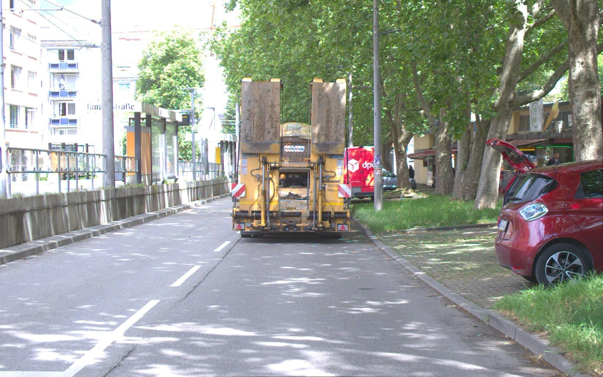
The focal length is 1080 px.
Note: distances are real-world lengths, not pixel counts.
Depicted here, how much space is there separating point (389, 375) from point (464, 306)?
434 cm

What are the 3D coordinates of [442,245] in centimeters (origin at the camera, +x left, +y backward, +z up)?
(-285, -2138, -119)

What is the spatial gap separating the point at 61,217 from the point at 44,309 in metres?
10.2

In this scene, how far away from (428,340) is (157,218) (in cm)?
2270

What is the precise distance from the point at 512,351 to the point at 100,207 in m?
17.5

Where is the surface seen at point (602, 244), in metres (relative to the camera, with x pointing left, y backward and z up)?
(-3.51, -12.45, -0.68)

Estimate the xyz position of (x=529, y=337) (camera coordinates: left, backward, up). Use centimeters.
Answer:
(-207, -966, -136)

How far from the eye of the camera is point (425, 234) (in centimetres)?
2497

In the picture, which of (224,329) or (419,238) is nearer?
(224,329)

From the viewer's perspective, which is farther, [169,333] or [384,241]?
[384,241]

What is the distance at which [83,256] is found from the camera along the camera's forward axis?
1894 centimetres

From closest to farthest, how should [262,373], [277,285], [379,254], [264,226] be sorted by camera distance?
[262,373] → [277,285] → [379,254] → [264,226]

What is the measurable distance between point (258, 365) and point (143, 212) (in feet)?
77.4

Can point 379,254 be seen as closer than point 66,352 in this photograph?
No

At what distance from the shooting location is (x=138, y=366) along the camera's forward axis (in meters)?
8.57

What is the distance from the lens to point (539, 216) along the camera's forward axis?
12.7 meters

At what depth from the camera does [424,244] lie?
21.8 m

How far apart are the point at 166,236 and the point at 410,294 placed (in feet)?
39.5

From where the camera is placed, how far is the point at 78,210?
23529 mm

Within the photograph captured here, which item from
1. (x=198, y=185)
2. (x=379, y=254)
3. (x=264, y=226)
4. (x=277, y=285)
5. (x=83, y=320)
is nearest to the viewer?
(x=83, y=320)

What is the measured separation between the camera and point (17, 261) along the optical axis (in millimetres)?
17291

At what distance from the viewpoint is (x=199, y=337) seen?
10.1 metres

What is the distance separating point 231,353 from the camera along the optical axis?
9.25 m
